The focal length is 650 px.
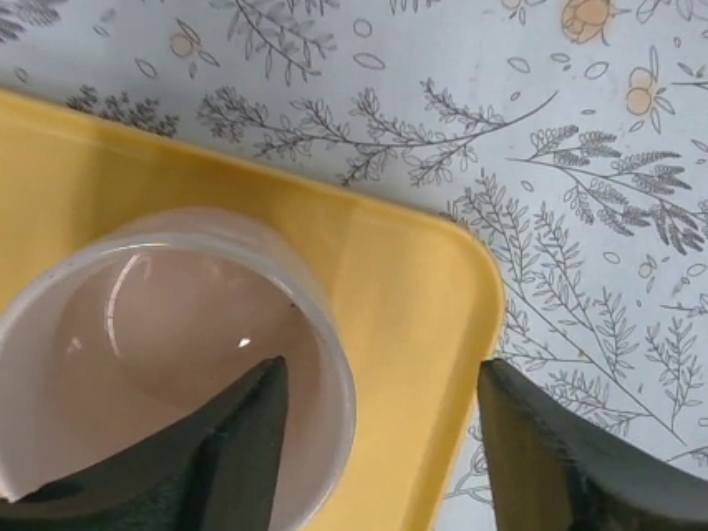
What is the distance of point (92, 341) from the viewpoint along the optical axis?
0.22 m

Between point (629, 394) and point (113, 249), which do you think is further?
point (629, 394)

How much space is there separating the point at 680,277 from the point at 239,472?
8.69 inches

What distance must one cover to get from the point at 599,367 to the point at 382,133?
0.435ft

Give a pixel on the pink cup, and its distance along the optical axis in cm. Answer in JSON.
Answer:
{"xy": [156, 370], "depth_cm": 23.8}

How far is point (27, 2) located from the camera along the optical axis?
21.7 centimetres

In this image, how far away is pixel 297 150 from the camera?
9.27 inches

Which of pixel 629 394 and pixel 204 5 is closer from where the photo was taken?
pixel 204 5

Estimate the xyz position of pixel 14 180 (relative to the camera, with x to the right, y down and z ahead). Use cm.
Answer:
(-11.4, -2.8, 22.3)

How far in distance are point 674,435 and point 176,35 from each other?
0.26 metres

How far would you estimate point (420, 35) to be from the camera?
0.765ft

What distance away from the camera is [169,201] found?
23.1 centimetres

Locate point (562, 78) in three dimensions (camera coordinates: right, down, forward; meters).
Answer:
(0.078, -0.070, 0.242)

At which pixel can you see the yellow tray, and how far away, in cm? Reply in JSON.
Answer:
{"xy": [405, 304], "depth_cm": 24.8}

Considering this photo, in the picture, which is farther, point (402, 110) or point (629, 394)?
point (629, 394)

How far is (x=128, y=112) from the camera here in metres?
0.23

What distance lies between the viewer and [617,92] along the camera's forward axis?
9.67 inches

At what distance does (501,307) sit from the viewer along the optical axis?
9.42 inches

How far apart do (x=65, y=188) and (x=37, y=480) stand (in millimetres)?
105
